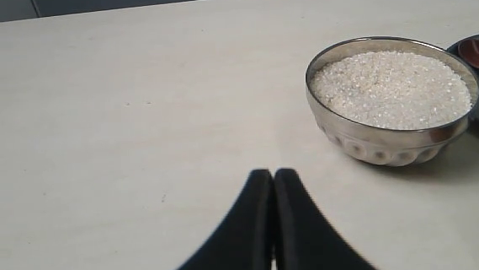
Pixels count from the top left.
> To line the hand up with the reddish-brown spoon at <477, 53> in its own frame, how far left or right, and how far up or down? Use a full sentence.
Aligning the claw with the reddish-brown spoon at <477, 53> in the gripper's frame takes 22.4 centimeters to the right and 5.0 centimeters down.
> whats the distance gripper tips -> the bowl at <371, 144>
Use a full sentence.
Distance from the claw tips to the bowl at <371, 144> is estimated at 18.8 centimeters.
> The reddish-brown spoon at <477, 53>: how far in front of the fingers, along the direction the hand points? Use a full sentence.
To be level with the reddish-brown spoon at <477, 53>, the gripper must still advance 33.4 centimeters.
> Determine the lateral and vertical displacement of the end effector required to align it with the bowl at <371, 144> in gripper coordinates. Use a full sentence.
In the gripper frame, pointing the fingers straight at the bowl at <371, 144> calls for a shift of 7.2 centimeters to the right and 6.7 centimeters down.
